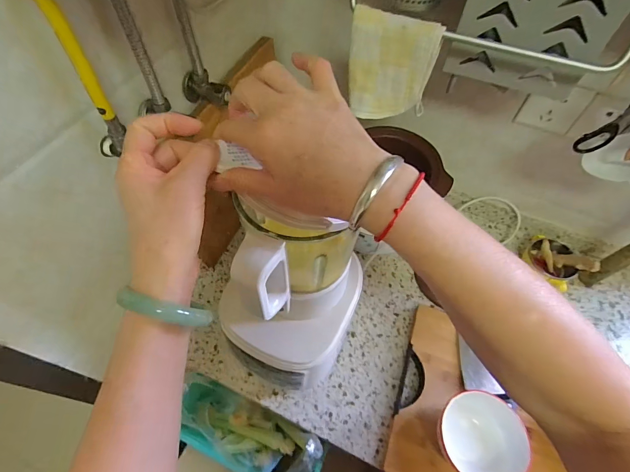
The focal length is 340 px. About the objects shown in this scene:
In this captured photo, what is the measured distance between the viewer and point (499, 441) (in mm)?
513

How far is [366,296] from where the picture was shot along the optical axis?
713 mm

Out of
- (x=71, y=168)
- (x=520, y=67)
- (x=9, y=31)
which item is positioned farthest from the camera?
(x=520, y=67)

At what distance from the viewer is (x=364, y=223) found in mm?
215

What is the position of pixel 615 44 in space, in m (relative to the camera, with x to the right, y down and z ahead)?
(0.342, -0.219, 0.397)

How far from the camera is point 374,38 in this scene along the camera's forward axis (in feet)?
1.52

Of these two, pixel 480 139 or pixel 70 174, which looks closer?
pixel 70 174

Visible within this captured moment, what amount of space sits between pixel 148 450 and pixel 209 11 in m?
0.58

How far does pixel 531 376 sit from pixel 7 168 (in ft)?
1.63

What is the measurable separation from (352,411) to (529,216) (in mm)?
574

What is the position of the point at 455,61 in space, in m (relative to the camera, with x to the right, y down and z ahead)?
(0.200, -0.249, 0.489)

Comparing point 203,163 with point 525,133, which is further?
point 525,133

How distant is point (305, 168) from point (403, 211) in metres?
0.07

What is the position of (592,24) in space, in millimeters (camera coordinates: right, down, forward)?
(316, -242, 397)

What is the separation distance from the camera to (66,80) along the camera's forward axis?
36.8cm

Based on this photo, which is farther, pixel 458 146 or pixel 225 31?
pixel 458 146

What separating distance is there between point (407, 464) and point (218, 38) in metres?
0.76

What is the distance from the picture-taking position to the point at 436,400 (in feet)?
1.90

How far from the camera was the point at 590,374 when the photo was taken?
21.2cm

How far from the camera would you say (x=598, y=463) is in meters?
0.21

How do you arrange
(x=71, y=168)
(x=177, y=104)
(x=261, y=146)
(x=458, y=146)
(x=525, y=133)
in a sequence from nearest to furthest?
(x=261, y=146) → (x=71, y=168) → (x=177, y=104) → (x=525, y=133) → (x=458, y=146)

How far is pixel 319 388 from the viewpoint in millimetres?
614

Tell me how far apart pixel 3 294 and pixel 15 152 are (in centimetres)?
16.8
